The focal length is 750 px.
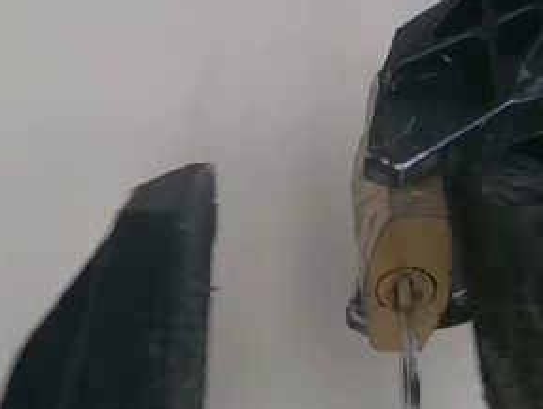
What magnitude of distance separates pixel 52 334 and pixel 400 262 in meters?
0.041

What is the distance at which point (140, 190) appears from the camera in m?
0.107

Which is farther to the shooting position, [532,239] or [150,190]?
[150,190]

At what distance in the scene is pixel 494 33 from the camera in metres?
0.099

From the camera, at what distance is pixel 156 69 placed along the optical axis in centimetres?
38.8

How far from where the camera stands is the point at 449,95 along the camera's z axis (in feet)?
0.314

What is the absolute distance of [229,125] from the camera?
1.208 feet

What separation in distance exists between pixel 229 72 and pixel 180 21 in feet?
0.180

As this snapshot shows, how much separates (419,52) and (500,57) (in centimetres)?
1.1

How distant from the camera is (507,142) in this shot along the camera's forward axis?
9.5 cm

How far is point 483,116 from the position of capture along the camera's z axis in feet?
0.302

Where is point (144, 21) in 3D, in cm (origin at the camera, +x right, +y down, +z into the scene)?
(-7.3, -10.5, 42.1)

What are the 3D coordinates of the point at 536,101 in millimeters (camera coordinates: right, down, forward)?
(34, -13, 94)

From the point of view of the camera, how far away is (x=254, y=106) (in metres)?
0.383

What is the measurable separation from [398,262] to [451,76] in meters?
0.027

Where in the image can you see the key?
[407,373]
